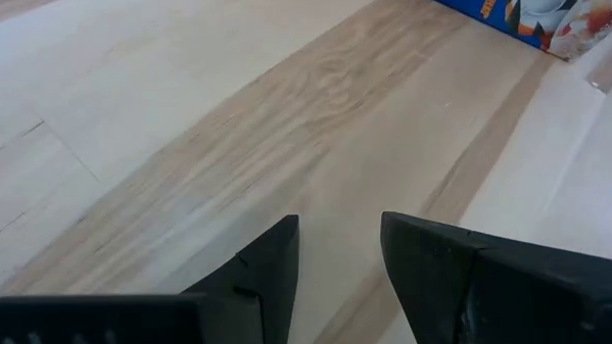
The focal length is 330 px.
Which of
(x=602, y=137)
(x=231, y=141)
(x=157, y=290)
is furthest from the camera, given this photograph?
(x=602, y=137)

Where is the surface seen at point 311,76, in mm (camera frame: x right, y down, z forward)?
(2, -44, 153)

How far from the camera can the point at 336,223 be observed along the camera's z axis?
0.12 meters

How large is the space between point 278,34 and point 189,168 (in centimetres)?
8.0

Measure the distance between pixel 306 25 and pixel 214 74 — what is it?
0.180 feet

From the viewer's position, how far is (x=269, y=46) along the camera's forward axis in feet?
0.51

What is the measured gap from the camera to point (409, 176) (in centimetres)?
13.7

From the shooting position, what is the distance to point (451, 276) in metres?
0.06

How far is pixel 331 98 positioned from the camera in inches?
5.88

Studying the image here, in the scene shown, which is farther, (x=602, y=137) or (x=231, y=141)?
(x=602, y=137)

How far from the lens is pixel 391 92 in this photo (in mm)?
155

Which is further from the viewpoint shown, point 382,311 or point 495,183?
point 495,183

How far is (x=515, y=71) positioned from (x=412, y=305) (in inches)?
5.94

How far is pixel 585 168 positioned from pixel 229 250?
165mm

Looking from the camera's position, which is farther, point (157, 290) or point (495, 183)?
point (495, 183)

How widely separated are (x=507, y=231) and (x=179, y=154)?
0.436 ft

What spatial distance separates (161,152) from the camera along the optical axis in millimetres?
126

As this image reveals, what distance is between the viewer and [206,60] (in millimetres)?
146

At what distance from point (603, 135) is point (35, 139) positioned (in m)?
0.25

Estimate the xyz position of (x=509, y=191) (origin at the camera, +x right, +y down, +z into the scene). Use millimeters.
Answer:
(86, 8, 139)

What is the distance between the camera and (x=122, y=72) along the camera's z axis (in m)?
0.14

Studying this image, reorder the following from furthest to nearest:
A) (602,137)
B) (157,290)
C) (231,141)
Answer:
1. (602,137)
2. (231,141)
3. (157,290)

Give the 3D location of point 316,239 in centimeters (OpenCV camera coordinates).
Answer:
(0.4, 2.5, 12.2)
